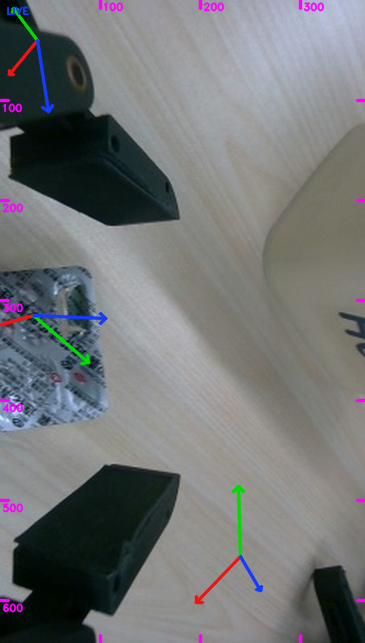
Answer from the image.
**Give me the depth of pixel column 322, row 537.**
Close to 0.244 m.

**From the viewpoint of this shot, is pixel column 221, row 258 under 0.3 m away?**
Yes

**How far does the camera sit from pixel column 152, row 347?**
It's about 0.153 m away.

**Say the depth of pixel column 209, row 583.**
I'd estimate 0.189 m.

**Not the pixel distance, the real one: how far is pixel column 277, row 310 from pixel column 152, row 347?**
Estimated: 0.082 m.

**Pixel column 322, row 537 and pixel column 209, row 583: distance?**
Estimated: 0.106 m.

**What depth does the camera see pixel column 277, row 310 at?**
0.192 m, roughly.

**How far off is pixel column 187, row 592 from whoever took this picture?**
The camera is 0.181 m from pixel column 187, row 592.

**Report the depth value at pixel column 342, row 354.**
About 0.187 m from the camera.

